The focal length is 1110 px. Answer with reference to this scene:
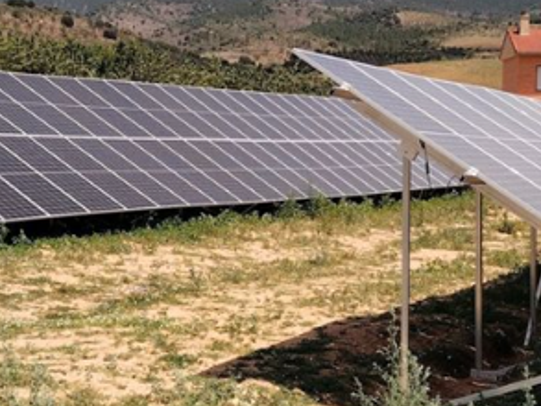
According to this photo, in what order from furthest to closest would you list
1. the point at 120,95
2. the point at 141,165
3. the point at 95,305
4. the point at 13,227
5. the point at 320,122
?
the point at 320,122, the point at 120,95, the point at 141,165, the point at 13,227, the point at 95,305

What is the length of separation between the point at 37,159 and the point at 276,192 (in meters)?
6.87

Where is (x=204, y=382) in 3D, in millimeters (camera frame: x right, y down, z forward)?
(-713, 1929, 11779)

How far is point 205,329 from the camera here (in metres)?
14.7

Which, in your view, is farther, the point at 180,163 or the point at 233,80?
the point at 233,80

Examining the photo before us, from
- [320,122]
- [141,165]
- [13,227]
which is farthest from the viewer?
[320,122]

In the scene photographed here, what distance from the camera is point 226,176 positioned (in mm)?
28015

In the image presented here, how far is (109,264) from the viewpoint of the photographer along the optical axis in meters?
20.1

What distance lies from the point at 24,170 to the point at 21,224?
1882mm

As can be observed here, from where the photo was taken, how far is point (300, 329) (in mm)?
14949

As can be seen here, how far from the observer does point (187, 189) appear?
25.9 meters

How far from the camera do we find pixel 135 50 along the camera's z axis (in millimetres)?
61350

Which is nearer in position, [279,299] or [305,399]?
[305,399]

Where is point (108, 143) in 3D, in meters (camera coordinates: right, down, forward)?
(-3.97, -1.47, 26.88)

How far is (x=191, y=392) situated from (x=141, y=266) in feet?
29.7

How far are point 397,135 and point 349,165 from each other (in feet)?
74.7

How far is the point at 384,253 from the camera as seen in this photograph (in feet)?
76.1

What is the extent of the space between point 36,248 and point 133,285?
303 cm

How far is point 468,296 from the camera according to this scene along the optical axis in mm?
18139

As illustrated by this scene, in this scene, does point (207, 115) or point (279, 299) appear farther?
point (207, 115)

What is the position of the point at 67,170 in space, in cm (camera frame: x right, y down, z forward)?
(-444, -71, 2398)

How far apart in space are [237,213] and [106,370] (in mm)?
14721

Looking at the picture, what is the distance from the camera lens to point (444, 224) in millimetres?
28905
